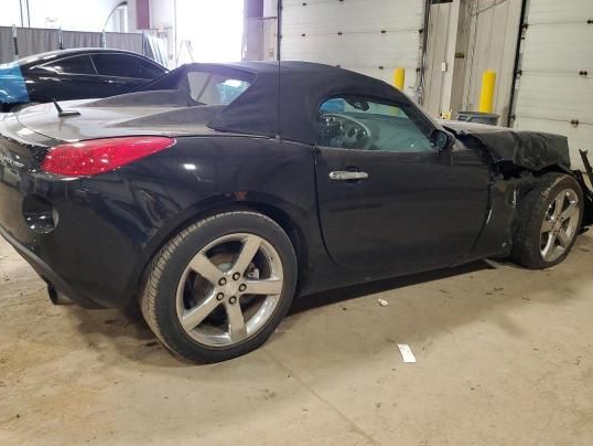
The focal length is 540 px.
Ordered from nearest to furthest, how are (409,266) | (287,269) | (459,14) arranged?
(287,269), (409,266), (459,14)

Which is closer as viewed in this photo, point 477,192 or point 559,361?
point 559,361

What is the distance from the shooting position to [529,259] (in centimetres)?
370

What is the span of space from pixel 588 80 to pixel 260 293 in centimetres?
766

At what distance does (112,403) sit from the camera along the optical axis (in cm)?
215

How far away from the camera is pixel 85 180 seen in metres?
2.03

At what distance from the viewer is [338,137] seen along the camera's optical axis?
2833 millimetres

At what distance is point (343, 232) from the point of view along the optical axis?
265cm

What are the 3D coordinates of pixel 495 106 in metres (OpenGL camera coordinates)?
(3.58, 2.09, -9.62)

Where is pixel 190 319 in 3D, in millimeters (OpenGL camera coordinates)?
(-458, -415, -2314)

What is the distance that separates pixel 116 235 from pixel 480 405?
1.63 metres

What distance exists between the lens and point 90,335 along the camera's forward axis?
104 inches

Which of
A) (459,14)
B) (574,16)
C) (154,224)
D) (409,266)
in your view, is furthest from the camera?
(459,14)

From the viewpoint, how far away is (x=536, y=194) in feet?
11.8

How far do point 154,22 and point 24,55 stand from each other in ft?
29.0

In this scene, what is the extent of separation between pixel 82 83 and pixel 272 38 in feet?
26.4

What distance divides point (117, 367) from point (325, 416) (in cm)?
96

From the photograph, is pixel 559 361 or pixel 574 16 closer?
pixel 559 361

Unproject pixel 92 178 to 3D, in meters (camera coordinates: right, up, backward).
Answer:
(-0.78, 0.17, -2.03)

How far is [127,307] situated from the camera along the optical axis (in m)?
2.33

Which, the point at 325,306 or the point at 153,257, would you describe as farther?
the point at 325,306

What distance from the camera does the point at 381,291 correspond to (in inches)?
130

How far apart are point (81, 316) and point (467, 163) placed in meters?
2.31
